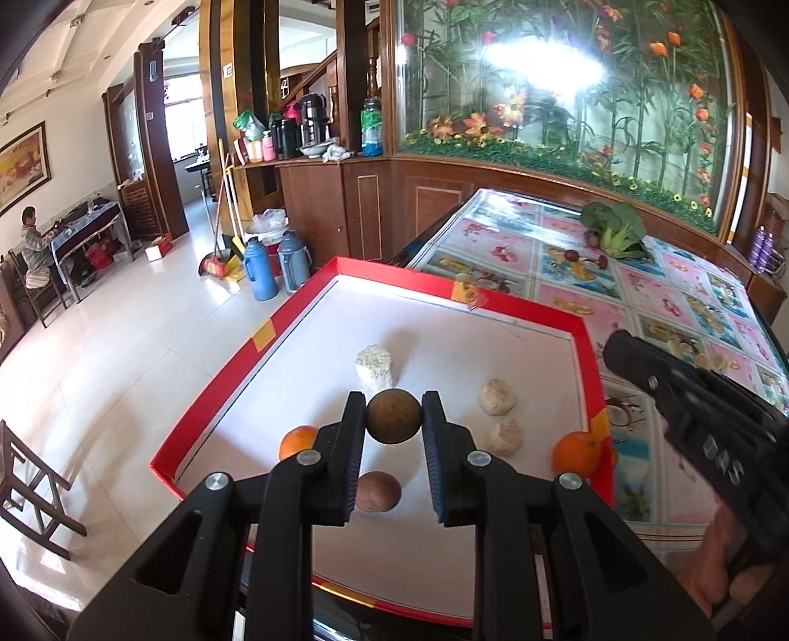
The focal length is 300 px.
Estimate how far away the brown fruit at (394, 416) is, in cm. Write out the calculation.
Actual span ≈ 2.2 cm
Endpoints: (394, 388), (394, 444)
Span in pixels = 444 - 388 = 56 px
Depth = focal length · actual span / span in pixels = 300 · 2.2 / 56 = 11.8 cm
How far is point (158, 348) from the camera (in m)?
1.320
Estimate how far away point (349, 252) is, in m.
1.570
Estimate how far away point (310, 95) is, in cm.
131.1
